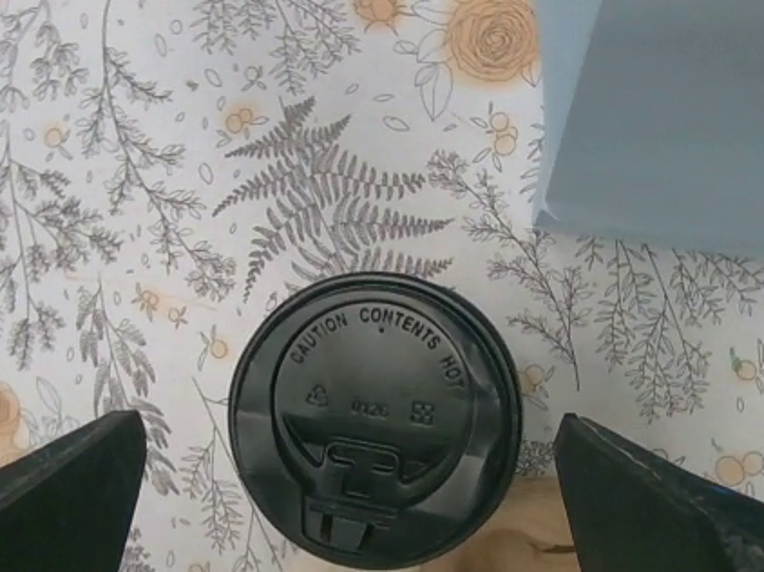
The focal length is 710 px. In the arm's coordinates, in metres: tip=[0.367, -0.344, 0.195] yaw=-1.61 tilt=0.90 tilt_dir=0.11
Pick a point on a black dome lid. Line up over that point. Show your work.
Black dome lid: at (375, 413)
Where the gripper would land: (385, 413)
Offset right in the image: about -0.003 m
Offset up in the image: about 0.000 m
Image right, in the arm's axes = (cos(yaw), sin(yaw)) = (cos(-1.61), sin(-1.61)) = (-0.039, -0.999)
Image up, in the arm's axes = (-sin(yaw), cos(yaw)) = (0.999, -0.039)
Move = offset right * image right + offset up * image up = -0.003 * (-0.039, -0.999) + 0.000 * (0.999, -0.039) = (0.000, 0.003) m
Target = tip + move = (0.367, -0.344) + (0.000, 0.003) = (0.367, -0.341) m
Length of the move = sqrt(0.000^2 + 0.003^2) = 0.003 m
Already lined up (within 0.02 m)? 0.003 < 0.02, so yes
